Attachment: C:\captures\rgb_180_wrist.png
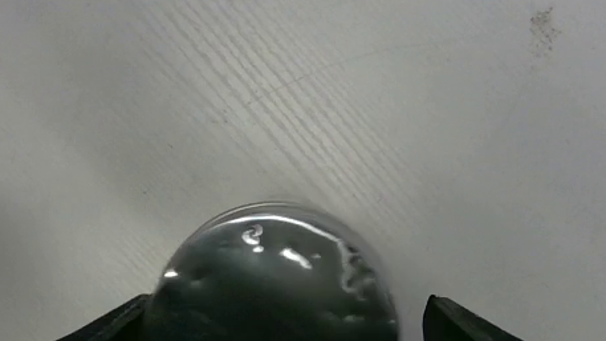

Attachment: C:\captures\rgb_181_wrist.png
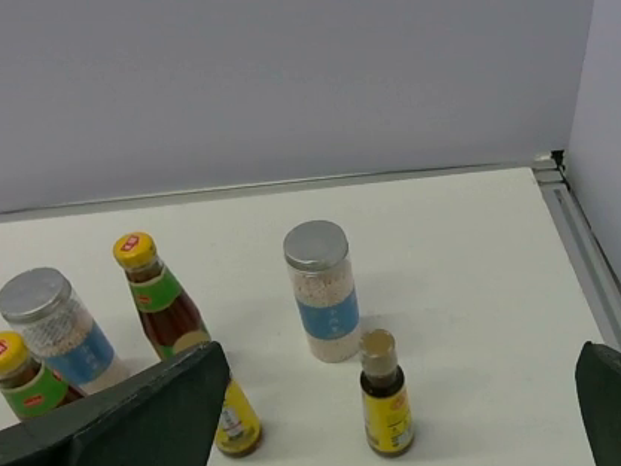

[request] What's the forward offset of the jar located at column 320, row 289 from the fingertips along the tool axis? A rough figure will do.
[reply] 10 inches
